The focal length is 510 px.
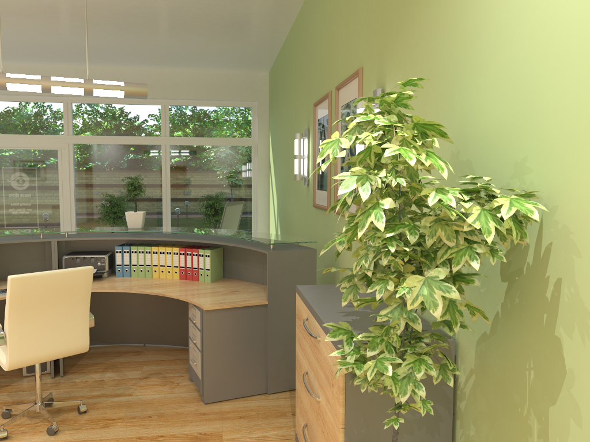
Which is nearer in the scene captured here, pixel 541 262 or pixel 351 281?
pixel 541 262

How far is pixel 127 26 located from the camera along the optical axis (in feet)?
21.0

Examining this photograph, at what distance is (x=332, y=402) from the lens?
2.11 m

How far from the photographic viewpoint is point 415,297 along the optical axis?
139 centimetres

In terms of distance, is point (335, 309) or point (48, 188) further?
point (48, 188)

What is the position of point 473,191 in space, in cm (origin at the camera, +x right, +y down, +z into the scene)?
(50, -8, 144)

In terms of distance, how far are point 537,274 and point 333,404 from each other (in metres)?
0.99

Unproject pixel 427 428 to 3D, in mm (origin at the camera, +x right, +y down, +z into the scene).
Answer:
(528, 825, 2030)

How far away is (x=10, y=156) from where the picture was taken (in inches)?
345

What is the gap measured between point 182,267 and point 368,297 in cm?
315

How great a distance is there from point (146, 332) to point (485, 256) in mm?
4086

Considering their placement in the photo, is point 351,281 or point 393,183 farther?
point 351,281

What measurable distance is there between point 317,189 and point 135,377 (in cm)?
228

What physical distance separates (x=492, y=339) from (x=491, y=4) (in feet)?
3.80

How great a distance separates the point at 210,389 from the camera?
11.9ft

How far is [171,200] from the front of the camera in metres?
9.23

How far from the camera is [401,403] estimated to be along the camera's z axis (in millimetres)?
1694

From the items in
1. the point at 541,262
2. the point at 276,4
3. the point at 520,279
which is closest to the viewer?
the point at 541,262

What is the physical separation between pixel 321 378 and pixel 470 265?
1.06 metres

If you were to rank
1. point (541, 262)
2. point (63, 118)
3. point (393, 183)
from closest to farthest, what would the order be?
point (393, 183)
point (541, 262)
point (63, 118)

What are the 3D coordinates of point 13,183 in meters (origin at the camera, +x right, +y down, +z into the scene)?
(-4.85, -0.65, 8.81)

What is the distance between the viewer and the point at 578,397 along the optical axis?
4.45 feet

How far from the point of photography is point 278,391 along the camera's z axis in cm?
383
